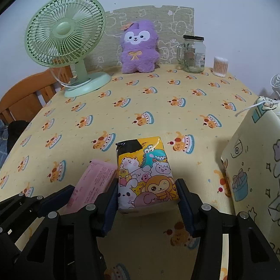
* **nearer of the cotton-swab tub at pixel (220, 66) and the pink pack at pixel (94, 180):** The pink pack.
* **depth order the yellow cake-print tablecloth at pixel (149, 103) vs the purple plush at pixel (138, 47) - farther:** The purple plush.
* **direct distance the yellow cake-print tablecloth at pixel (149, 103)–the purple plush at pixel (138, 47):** 26.0 centimetres.
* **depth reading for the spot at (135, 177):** 10.9 centimetres.
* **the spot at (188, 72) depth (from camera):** 40.5 centimetres.
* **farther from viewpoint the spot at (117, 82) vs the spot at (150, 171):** The spot at (117, 82).
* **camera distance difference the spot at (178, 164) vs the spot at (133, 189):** 5.4 centimetres.
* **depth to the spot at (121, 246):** 9.7 centimetres.
